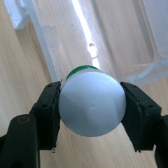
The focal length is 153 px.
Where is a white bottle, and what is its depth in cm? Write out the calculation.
Pixel: (91, 104)
Edge pixels: (61, 88), (122, 118)
Size in pixels = √((122 − 61)² + (118 − 88)²) = 68 px
True size ≈ 3.9 cm
Distance = focal length × true size / size in pixels = 153 × 3.9 / 68 = 8.8 cm
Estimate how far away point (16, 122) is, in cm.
6.7
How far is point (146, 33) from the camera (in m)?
0.278
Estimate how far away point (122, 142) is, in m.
0.286
